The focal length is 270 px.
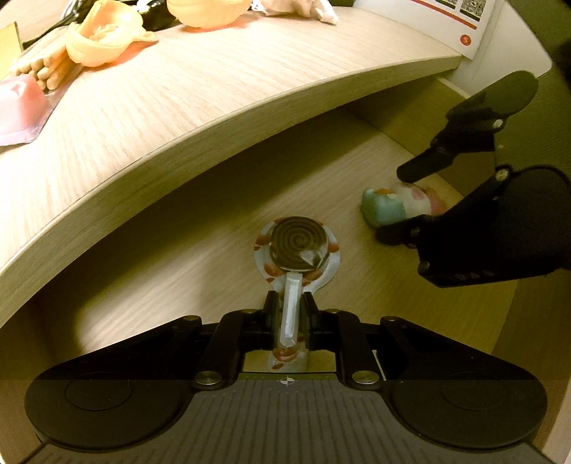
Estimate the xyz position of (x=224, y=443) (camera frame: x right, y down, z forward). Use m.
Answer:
(-0.013, 0.042, 0.042)

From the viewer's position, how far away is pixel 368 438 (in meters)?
0.043

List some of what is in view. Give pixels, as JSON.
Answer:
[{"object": "desktop", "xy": [200, 92]}, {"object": "wrapped lollipop", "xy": [298, 246]}]

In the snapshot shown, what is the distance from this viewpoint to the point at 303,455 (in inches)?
1.56

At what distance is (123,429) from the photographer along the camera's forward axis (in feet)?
0.127

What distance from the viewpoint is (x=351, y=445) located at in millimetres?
42

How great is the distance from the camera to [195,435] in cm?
4.2

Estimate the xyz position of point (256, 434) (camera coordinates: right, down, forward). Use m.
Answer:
(-0.007, 0.041, 0.045)

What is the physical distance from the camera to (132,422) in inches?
1.65

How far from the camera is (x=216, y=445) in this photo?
0.041 meters

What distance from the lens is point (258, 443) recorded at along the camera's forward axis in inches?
1.67
